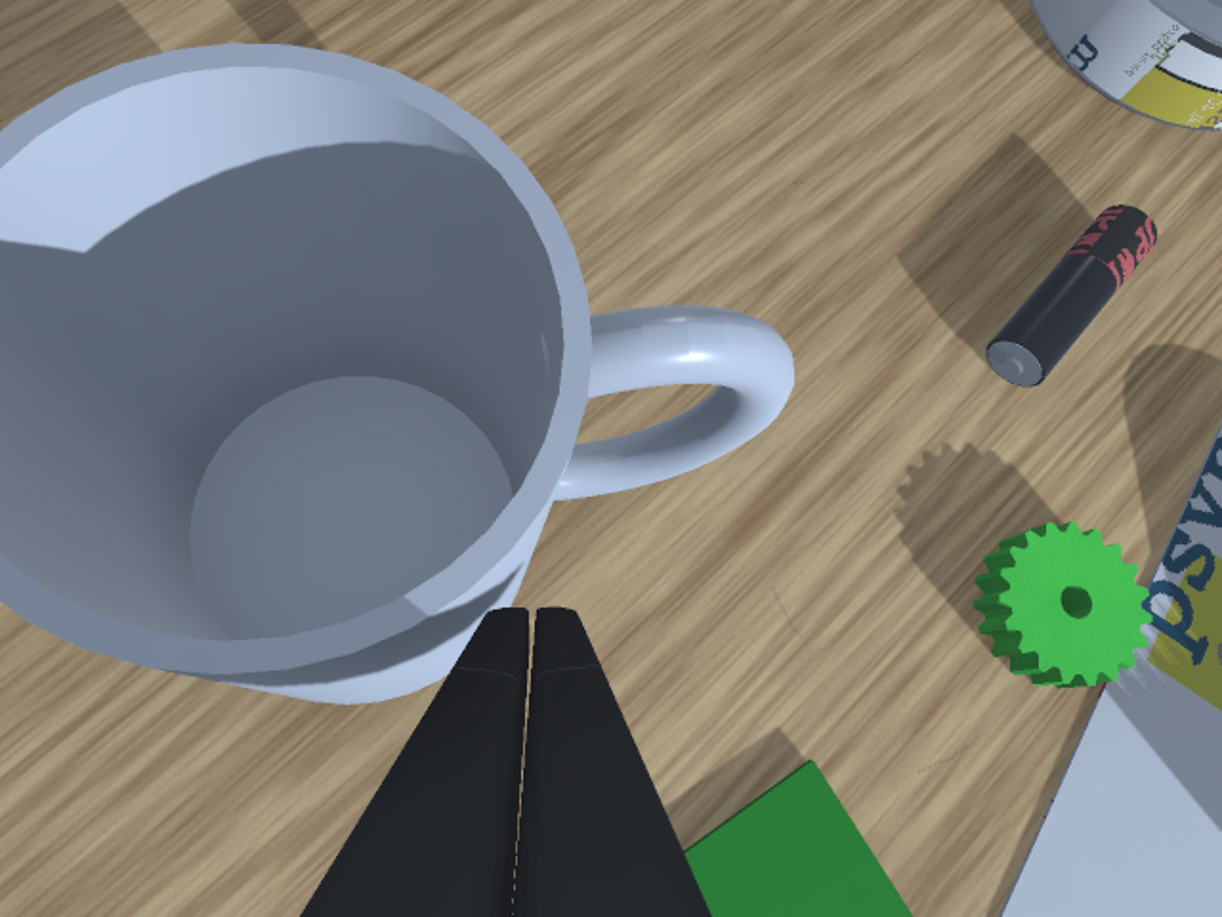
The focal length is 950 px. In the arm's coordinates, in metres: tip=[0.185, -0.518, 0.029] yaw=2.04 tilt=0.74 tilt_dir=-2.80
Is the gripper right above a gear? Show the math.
Gear: at (1039, 616)
Where the gripper would land if it went straight down: (509, 662)
Gap right in the picture ≈ 0.106 m
Gap up in the picture ≈ 0.009 m
Picture right, in the arm's axes = (cos(yaw), sin(yaw)) = (cos(2.04), sin(2.04)) = (-0.452, 0.892)
Picture up, in the arm's axes = (-sin(yaw), cos(yaw)) = (-0.892, -0.452)
Move = gap right × picture right + gap up × picture up = 0.106 × (-0.452, 0.892) + 0.009 × (-0.892, -0.452) = (-0.056, 0.090) m
Goal = tip + move = (0.185, -0.518) + (-0.056, 0.090) = (0.129, -0.428) m
Distance to move = √((-0.056)² + 0.090²) = 0.106 m
Lined up (within 0.02 m)? 0.106 ≥ 0.02, so no
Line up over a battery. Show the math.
Battery: at (1072, 295)
Where the gripper would land if it went straight down: (509, 662)
Gap right in the picture ≈ 0.122 m
Gap up in the picture ≈ 0.079 m
Picture right, in the arm's axes = (cos(yaw), sin(yaw)) = (cos(2.04), sin(2.04)) = (-0.452, 0.892)
Picture up, in the arm's axes = (-sin(yaw), cos(yaw)) = (-0.892, -0.452)
Move = gap right × picture right + gap up × picture up = 0.122 × (-0.452, 0.892) + 0.079 × (-0.892, -0.452) = (-0.126, 0.073) m
Goal = tip + move = (0.185, -0.518) + (-0.126, 0.073) = (0.059, -0.445) m
Distance to move = √((-0.126)² + 0.073²) = 0.146 m
Lined up before the move (within 0.02 m)? 0.146 ≥ 0.02, so no
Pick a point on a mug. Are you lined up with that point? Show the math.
Mug: at (308, 371)
Where the gripper would land if it went straight down: (509, 662)
Gap right in the picture ≈ -0.041 m
Gap up in the picture ≈ 0.054 m
Picture right, in the arm's axes = (cos(yaw), sin(yaw)) = (cos(2.04), sin(2.04)) = (-0.452, 0.892)
Picture up, in the arm's axes = (-sin(yaw), cos(yaw)) = (-0.892, -0.452)
Move = gap right × picture right + gap up × picture up = -0.041 × (-0.452, 0.892) + 0.054 × (-0.892, -0.452) = (-0.030, -0.061) m
Goal = tip + move = (0.185, -0.518) + (-0.030, -0.061) = (0.155, -0.579) m
Distance to move = √((-0.030)² + (-0.061)²) = 0.068 m
Lined up (within 0.02 m)? 0.068 ≥ 0.02, so no
